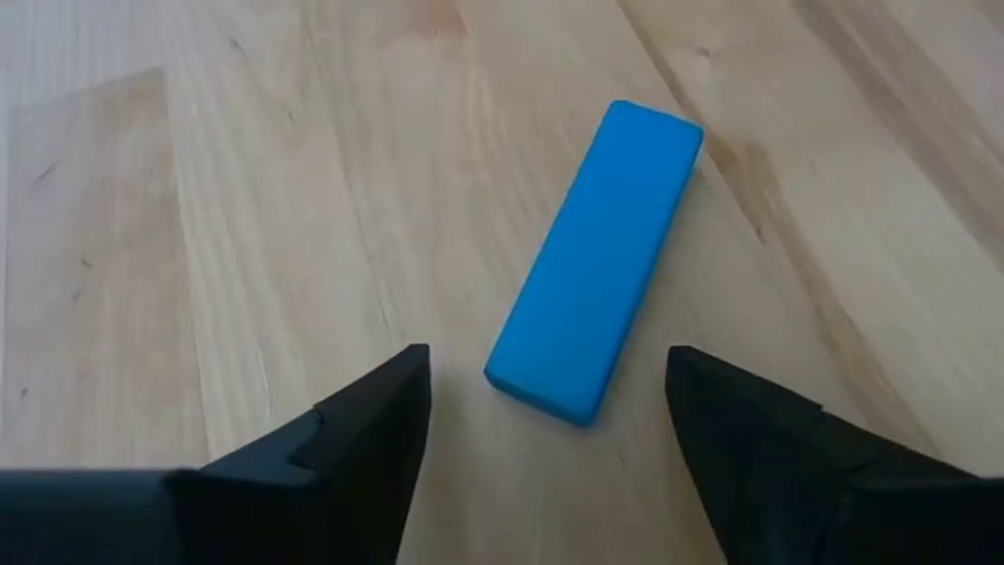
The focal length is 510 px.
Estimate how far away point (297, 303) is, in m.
0.13
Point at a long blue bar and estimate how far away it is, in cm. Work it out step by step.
Pixel: (595, 261)
Opposite edges: (545, 236), (650, 280)
Span in the image = √((650 − 545)² + (280 − 236)²) = 114 px
True span ≈ 2.4 cm
Depth = focal length × true span ÷ span in the image = 510 × 2.4 ÷ 114 = 10.7 cm
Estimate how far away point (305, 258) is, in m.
0.13
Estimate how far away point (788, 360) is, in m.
0.11
